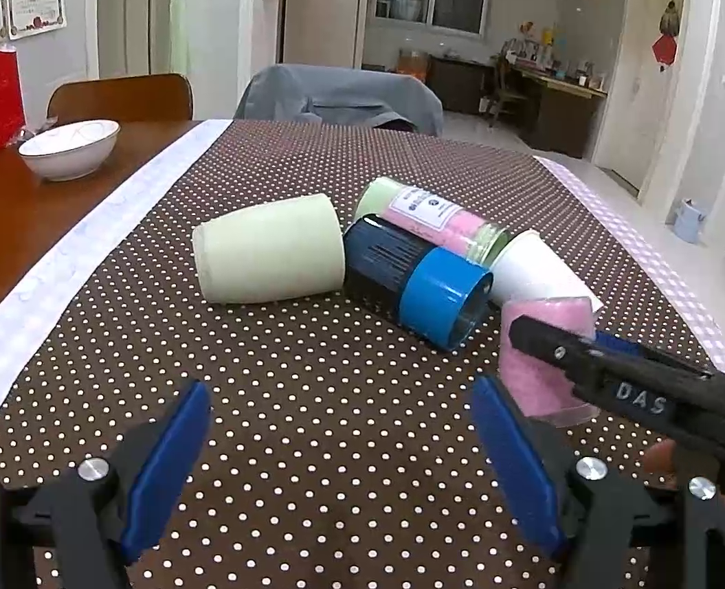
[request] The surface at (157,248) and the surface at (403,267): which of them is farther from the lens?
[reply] the surface at (157,248)
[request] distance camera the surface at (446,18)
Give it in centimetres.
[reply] ~412.1 centimetres
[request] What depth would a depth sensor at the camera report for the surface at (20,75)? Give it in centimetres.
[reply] ~79.0 centimetres
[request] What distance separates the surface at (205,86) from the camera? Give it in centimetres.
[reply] ~207.1 centimetres
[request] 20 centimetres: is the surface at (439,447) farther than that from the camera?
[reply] yes
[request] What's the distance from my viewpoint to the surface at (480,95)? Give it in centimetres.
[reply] ~431.4 centimetres
